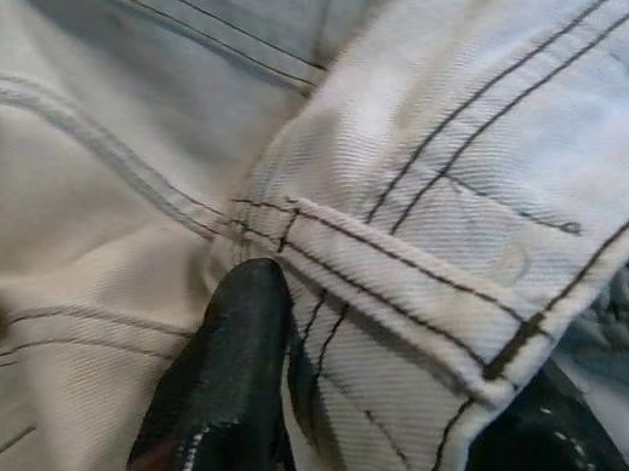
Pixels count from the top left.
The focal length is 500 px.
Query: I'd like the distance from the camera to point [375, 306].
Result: 0.067 m.
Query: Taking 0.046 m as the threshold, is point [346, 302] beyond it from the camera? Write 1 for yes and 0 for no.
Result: 1
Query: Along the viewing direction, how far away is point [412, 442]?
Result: 0.060 m.
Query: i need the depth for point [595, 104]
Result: 0.076 m.
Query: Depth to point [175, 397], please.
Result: 0.062 m.
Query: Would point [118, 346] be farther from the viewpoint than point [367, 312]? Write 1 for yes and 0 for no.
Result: 1
